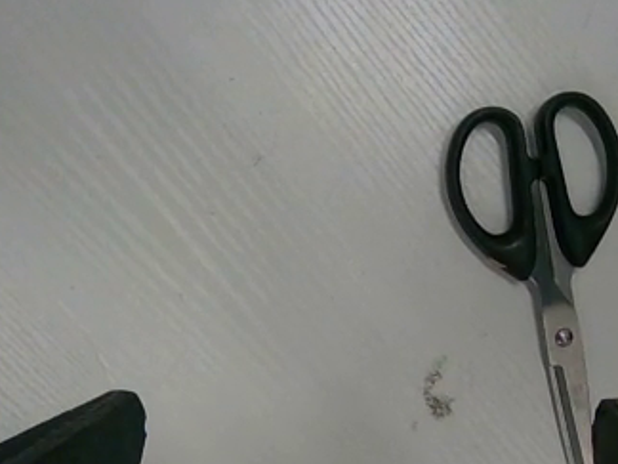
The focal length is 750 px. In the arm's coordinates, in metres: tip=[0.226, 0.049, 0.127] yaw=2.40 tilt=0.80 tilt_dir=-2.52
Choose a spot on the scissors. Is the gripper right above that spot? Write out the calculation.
Scissors: at (540, 254)
Going straight down, the gripper lands at: (308, 341)
Gap right in the picture: about 0.083 m
Gap up in the picture: about 0.031 m
Picture right, in the arm's axes = (cos(yaw), sin(yaw)) = (cos(2.40), sin(2.40)) = (-0.737, 0.675)
Picture up, in the arm's axes = (-sin(yaw), cos(yaw)) = (-0.675, -0.737)
Move = gap right * picture right + gap up * picture up = 0.083 * (-0.737, 0.675) + 0.031 * (-0.675, -0.737) = (-0.082, 0.033) m
Goal = tip + move = (0.226, 0.049) + (-0.082, 0.033) = (0.144, 0.082) m
Distance to move = sqrt((-0.082)^2 + 0.033^2) = 0.088 m
Lined up (within 0.02 m)? 0.088 >= 0.02, so no
